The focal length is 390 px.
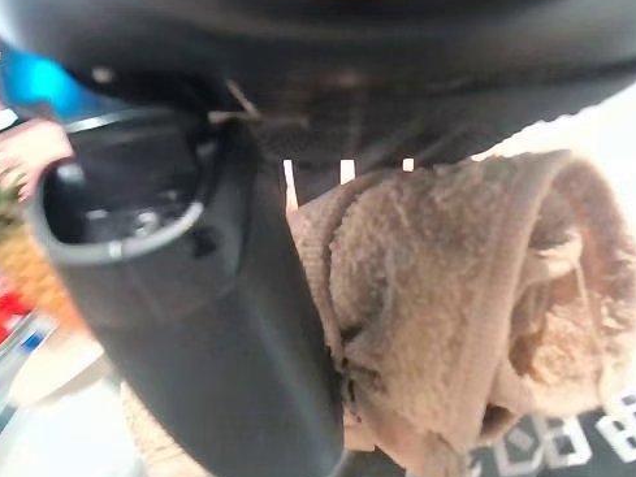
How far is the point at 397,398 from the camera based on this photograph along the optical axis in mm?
74

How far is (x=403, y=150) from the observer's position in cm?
6.7

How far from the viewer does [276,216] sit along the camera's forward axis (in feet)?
0.206

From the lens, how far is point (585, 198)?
0.238 feet

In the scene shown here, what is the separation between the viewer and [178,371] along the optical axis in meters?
0.061

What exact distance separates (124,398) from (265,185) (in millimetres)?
112

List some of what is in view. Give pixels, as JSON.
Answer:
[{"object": "brown cloth", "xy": [471, 295]}]

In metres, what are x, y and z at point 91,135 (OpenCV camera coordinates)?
(-0.029, -0.013, 0.053)

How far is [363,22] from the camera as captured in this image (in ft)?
0.147

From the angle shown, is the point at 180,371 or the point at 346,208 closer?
the point at 180,371

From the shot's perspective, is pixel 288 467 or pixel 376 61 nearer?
pixel 376 61

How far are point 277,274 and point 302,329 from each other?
0.040 ft

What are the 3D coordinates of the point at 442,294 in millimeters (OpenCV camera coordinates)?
(22, 10, 69)

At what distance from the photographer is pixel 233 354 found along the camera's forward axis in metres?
0.060

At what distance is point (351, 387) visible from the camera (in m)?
0.080

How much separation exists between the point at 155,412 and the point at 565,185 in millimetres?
83

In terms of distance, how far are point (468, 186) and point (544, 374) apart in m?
0.043

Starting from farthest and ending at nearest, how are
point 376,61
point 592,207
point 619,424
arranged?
1. point 619,424
2. point 592,207
3. point 376,61
